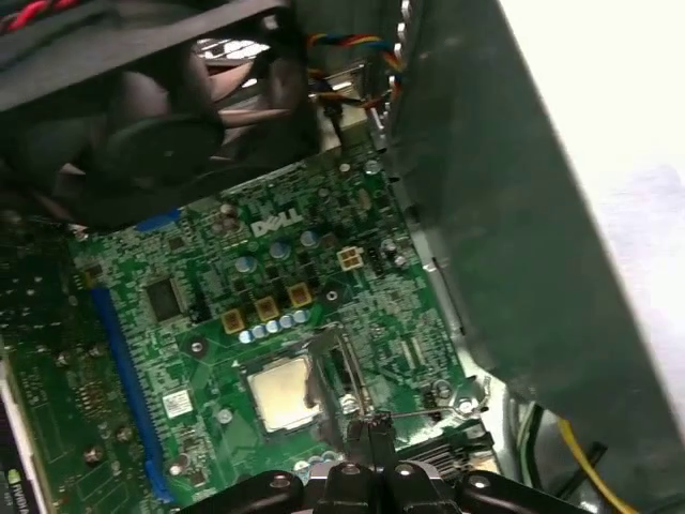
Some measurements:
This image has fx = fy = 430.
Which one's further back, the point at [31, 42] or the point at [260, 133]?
The point at [260, 133].
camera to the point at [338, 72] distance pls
18.7 cm.
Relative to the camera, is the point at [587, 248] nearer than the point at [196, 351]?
Yes.
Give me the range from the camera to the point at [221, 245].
22.4 cm.
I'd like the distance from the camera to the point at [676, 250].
7.9 cm.
